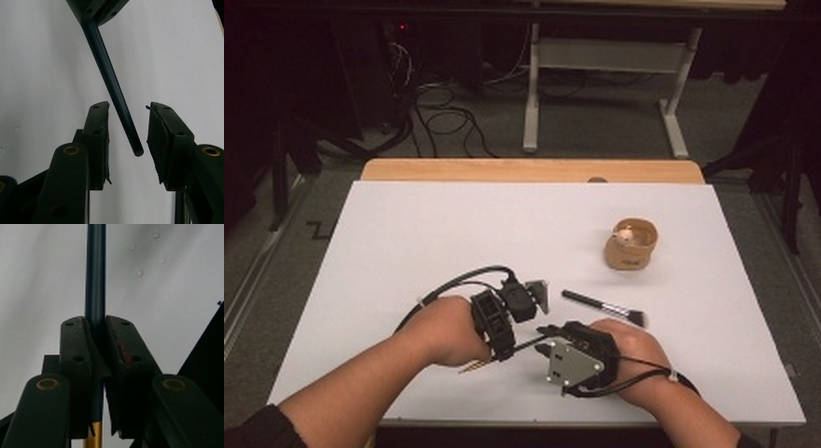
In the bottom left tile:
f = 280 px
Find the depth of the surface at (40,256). 0.150 metres.
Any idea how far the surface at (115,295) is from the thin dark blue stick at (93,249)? 0.079 metres.
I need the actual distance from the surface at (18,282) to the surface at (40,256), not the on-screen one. 0.019 metres.
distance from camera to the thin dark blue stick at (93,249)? 0.088 metres.
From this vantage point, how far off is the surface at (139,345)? 0.088 metres.
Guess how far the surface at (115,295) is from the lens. 0.167 metres.
